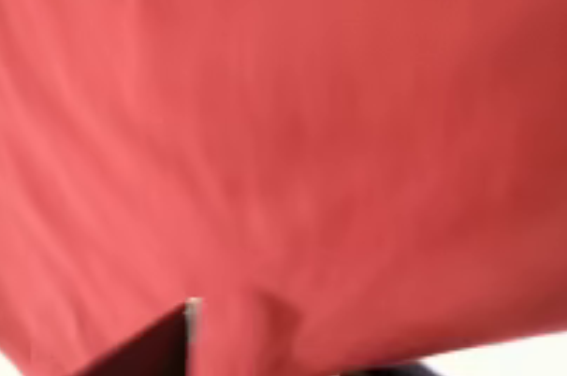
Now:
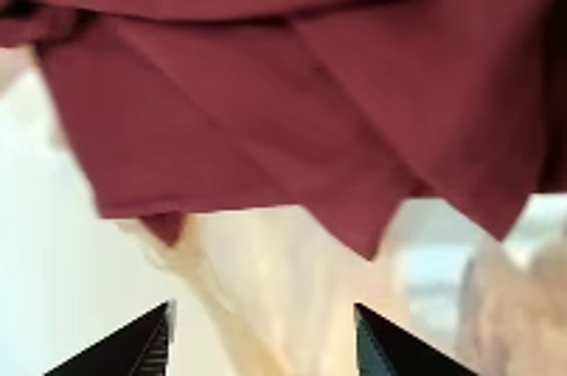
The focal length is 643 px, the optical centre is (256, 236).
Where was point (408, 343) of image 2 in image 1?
on the gripper
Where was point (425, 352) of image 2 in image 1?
on the gripper
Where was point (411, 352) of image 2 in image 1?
on the gripper
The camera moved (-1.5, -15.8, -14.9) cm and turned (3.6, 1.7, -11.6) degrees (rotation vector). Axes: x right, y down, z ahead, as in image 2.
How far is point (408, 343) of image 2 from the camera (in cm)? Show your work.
Same point in image 1: it moves with the camera, so can't triangulate
Estimated depth ≈ 17.4 cm
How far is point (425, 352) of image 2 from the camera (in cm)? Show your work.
Same point in image 1: it moves with the camera, so can't triangulate
Estimated depth ≈ 17.2 cm
